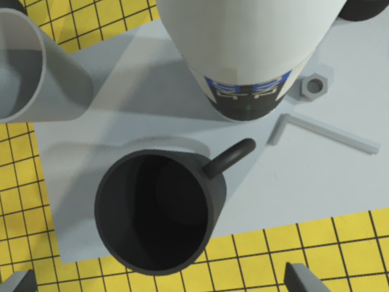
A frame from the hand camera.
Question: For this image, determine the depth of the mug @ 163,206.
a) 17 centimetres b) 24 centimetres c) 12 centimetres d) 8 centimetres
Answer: b

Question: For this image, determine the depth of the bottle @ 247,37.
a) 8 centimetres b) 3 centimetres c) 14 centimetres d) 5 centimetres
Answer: a

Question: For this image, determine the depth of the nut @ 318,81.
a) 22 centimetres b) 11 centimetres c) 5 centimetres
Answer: a

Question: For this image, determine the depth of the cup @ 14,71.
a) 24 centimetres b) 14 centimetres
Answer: a

